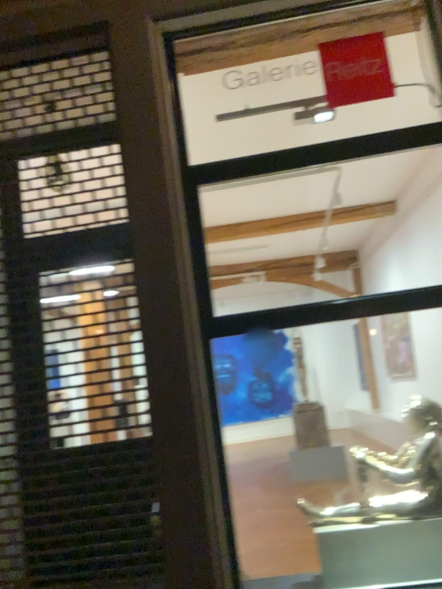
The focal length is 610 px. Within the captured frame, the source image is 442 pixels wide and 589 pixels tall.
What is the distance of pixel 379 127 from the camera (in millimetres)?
3209

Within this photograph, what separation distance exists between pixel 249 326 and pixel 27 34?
79.6 inches

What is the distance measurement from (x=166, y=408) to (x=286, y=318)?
29.8 inches

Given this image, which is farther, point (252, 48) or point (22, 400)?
point (252, 48)

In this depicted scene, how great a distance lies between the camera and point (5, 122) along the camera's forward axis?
3489mm

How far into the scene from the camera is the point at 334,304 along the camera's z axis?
3.13 metres

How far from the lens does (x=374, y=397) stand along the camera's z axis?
9.99 ft

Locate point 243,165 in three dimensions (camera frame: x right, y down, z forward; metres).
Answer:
(0.12, -0.70, 3.28)

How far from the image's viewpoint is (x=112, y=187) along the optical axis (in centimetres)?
323

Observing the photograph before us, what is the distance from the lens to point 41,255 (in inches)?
131

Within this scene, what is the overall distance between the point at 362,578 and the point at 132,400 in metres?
1.43

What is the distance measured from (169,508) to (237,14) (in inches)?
100

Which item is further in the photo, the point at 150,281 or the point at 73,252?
the point at 73,252

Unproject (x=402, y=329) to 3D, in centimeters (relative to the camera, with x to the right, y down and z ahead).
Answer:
(91, 18, 306)

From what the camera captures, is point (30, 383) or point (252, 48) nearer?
point (30, 383)

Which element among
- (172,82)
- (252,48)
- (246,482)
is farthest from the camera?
(252,48)

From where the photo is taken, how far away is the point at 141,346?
3.06 m

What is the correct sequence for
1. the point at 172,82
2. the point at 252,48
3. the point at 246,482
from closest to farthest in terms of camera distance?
the point at 246,482 < the point at 172,82 < the point at 252,48

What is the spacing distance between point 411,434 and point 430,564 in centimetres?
65

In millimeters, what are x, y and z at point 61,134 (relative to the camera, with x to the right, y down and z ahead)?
(-884, -893, 3379)

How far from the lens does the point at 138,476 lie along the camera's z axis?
3067 mm

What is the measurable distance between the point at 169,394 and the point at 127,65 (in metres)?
1.77

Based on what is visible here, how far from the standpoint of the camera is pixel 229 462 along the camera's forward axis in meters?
3.06
